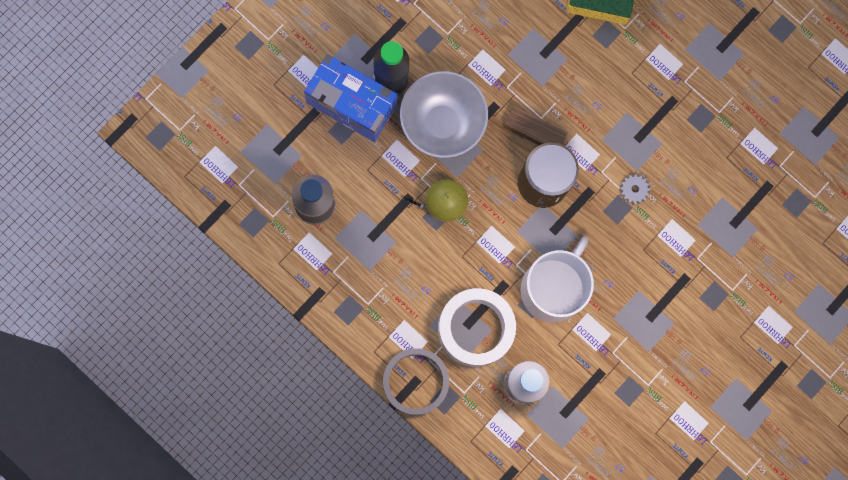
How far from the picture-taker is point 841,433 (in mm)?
1992

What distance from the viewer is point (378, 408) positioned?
2.868 metres

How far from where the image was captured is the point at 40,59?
2.950 m

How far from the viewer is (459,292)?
6.569ft

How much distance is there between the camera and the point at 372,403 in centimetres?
286.9

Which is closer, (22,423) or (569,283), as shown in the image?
(22,423)

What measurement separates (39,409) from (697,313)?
37.95 inches

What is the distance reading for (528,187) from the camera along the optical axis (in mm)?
1945

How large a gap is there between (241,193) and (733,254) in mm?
715

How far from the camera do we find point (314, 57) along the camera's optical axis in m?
2.045

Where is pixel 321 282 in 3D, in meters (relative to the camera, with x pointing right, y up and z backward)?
(-0.146, -0.061, -1.997)

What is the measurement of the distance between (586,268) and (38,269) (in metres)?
1.395

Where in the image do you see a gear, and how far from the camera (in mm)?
[638,185], 2017 mm

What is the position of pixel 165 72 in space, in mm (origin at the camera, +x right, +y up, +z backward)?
(-376, 243, -2034)

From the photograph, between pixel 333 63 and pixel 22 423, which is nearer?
pixel 22 423

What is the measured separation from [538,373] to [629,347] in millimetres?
191

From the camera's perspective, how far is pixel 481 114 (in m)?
2.010
